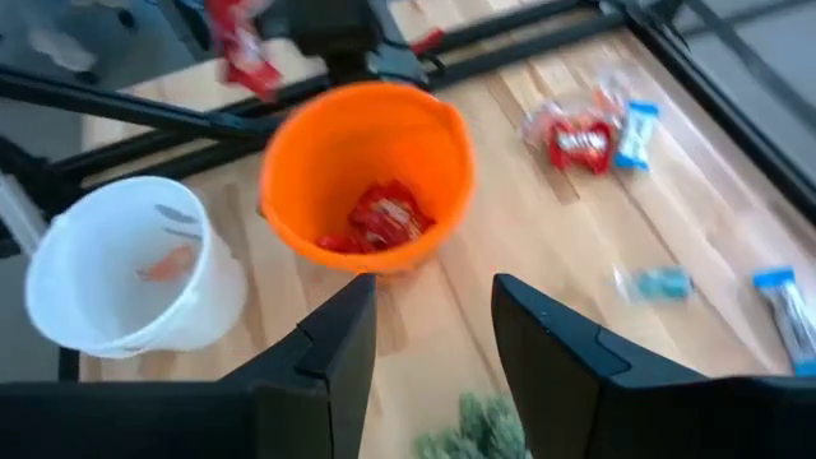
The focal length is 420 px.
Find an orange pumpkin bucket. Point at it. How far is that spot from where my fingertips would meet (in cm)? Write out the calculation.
Where the fingertips would meet: at (446, 298), depth ≈ 10.9 cm
Orange pumpkin bucket: at (375, 133), depth ≈ 39.0 cm
Ahead = object depth - fingertip depth = 39.0 - 10.9 = 28.1 cm
Right of the fingertips ≈ -3.9 cm
Down from the fingertips ≈ -10.6 cm
Straight-line distance = √(ahead² + right² + down²) = √(28.1² + (-3.9)² + (-10.6)²) = 30.3 cm
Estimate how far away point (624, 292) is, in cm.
38.9
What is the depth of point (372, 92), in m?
0.35
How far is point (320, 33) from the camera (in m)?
0.39
